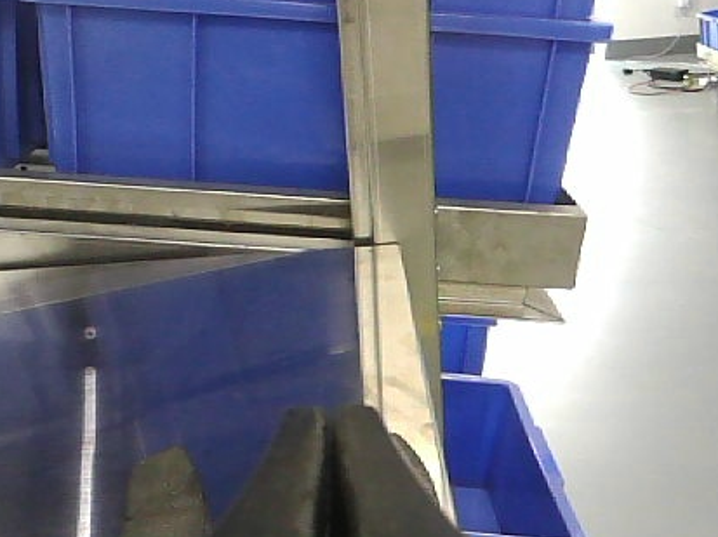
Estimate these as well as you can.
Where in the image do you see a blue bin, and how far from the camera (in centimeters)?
x=510, y=466, 122 cm
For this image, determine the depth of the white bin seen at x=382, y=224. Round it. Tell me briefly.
This image doesn't seem to have a white bin in it.
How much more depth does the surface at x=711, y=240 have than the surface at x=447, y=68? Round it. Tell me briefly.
Estimated 203 cm.
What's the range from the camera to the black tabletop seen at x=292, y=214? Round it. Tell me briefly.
I can't tell, because I don't see any black tabletop.
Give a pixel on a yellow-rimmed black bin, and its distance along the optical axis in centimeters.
I can't see the yellow-rimmed black bin here.
